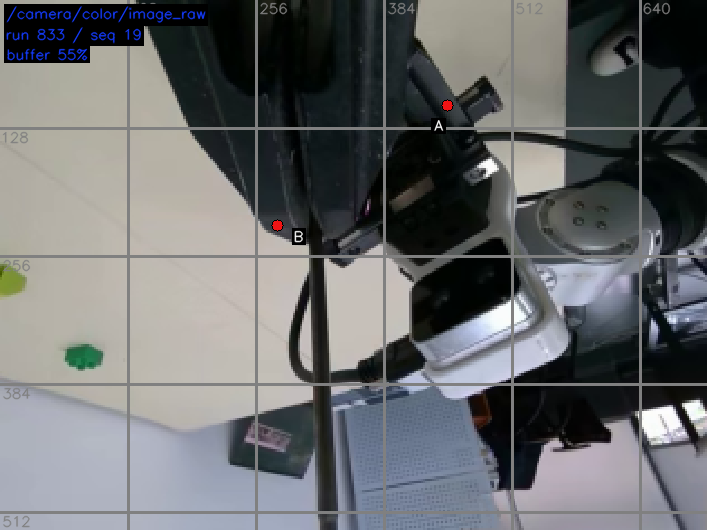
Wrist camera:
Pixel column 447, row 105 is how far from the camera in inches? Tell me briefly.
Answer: 6.0 inches.
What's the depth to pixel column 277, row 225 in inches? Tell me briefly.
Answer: Depth: 3.2 inches.
